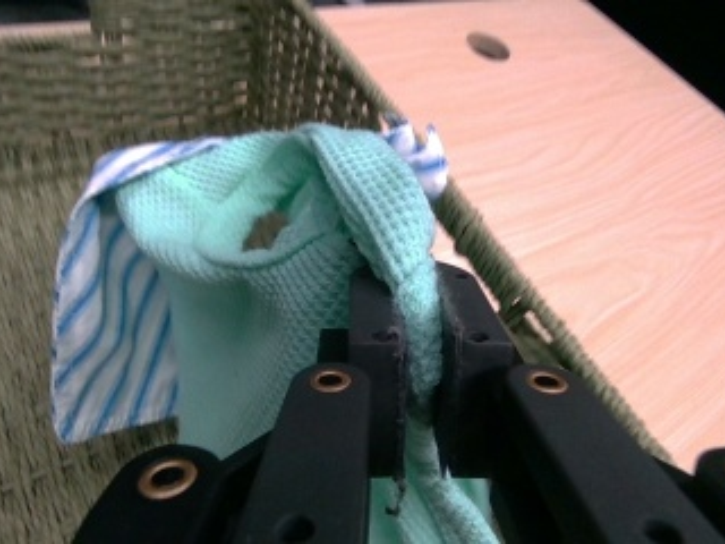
What's the 3D distance the surface at column 533, row 370 to the surface at column 60, row 241?
Answer: about 10.4 inches
What's the range from the camera to the surface at column 5, row 388?
Answer: about 8.5 inches
Which of the surface at column 402, row 87 and the surface at column 671, row 48 is at the greater distance from the camera?
Answer: the surface at column 671, row 48
Out of the surface at column 533, row 370 and the surface at column 60, row 241, which is closer in?
Answer: the surface at column 533, row 370
